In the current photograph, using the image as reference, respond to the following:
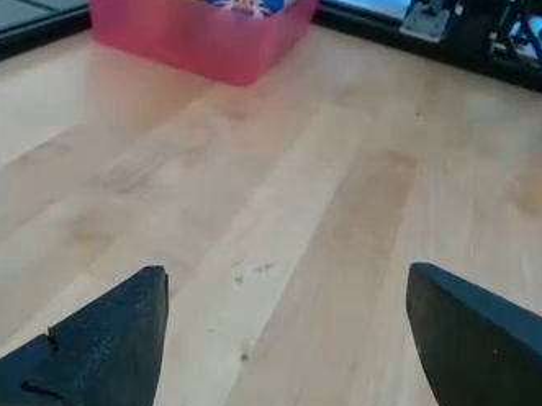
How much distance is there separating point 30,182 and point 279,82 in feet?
0.901

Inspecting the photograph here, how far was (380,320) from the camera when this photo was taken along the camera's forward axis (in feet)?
0.920

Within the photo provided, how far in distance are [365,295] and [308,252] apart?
4.1cm

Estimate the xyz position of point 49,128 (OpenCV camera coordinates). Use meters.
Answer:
(-0.157, -0.053, 0.363)

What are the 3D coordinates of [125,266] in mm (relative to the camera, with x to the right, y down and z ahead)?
(-76, 33, 272)

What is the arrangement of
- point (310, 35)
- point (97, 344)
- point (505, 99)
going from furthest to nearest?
1. point (310, 35)
2. point (505, 99)
3. point (97, 344)

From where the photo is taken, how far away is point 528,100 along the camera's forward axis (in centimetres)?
61.9

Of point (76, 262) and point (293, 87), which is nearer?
point (76, 262)

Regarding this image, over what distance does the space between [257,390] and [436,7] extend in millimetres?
589

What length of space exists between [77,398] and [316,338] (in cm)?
20.9

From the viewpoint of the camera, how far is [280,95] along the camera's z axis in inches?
19.24

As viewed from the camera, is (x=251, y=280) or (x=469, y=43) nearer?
(x=251, y=280)

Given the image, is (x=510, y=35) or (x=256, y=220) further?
(x=510, y=35)

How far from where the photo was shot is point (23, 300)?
0.240 m

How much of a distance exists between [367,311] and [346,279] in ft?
0.080

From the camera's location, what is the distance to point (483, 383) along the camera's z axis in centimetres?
8.2

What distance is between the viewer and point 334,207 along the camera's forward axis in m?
0.359

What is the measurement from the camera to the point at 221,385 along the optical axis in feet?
0.746

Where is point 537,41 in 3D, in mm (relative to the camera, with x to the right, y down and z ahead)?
(318, -193, 648)

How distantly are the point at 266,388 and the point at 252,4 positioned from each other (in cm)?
38.2

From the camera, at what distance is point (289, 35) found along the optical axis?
1.843ft

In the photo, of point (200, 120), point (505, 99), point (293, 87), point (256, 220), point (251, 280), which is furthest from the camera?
point (505, 99)

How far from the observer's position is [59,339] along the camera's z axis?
0.071m
